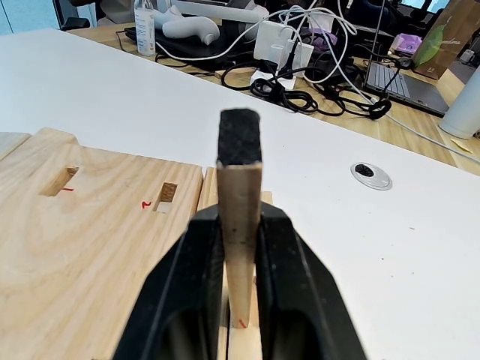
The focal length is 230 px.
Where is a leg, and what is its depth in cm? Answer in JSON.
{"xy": [240, 187], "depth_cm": 6.9}
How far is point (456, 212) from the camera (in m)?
0.299
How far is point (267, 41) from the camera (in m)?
0.522
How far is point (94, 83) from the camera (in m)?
0.369
